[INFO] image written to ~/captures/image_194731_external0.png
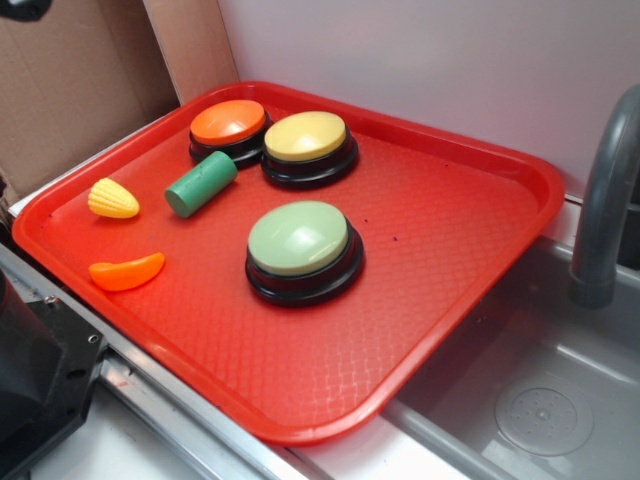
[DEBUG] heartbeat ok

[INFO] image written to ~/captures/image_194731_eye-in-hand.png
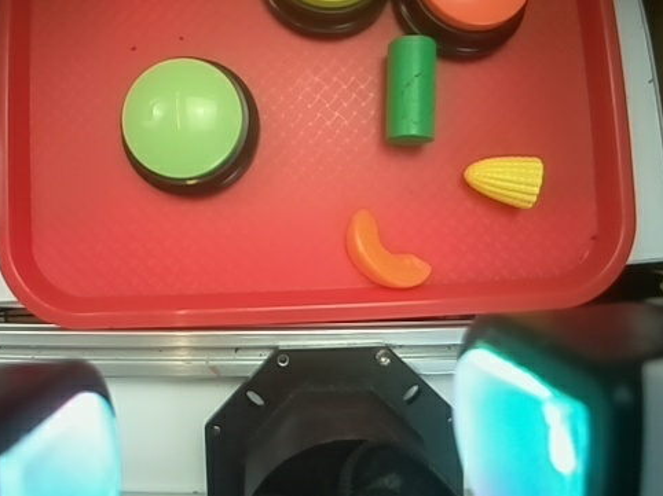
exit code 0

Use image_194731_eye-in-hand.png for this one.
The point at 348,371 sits 27.7 centimetres from the camera.
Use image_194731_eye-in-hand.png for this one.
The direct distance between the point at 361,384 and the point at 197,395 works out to 10.4 centimetres.
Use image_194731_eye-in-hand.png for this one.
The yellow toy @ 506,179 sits 28.0 centimetres from the camera.
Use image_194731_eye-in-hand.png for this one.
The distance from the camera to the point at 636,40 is 31.8 centimetres.
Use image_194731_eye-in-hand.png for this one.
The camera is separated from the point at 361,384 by 27.5 centimetres.
